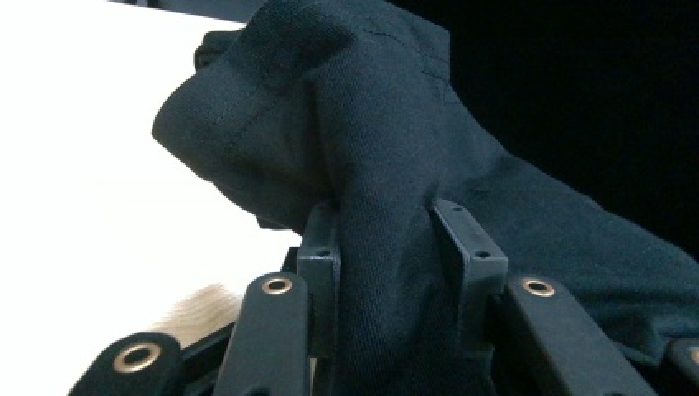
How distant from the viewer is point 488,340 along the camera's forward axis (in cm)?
7.4

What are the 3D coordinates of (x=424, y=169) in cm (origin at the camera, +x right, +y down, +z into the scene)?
(2.0, -0.8, 9.5)

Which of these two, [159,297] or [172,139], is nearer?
[172,139]

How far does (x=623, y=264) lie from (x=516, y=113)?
1017mm

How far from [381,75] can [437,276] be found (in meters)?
0.053

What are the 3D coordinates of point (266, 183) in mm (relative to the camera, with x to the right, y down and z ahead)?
(-26, -5, 112)

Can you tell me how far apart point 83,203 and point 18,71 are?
109 mm

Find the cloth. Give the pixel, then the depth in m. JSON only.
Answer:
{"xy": [388, 240], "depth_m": 0.079}

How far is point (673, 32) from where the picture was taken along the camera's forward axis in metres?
0.769

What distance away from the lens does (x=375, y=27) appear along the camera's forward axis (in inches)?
4.04

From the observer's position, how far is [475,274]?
0.072 metres

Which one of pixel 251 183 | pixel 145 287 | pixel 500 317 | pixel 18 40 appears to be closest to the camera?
pixel 500 317

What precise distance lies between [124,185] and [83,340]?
0.094 meters

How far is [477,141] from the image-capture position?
5.98 inches

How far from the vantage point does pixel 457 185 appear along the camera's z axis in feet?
0.432

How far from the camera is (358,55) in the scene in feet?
0.303

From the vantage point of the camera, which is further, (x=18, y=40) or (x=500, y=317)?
(x=18, y=40)

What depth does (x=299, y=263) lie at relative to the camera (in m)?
0.072
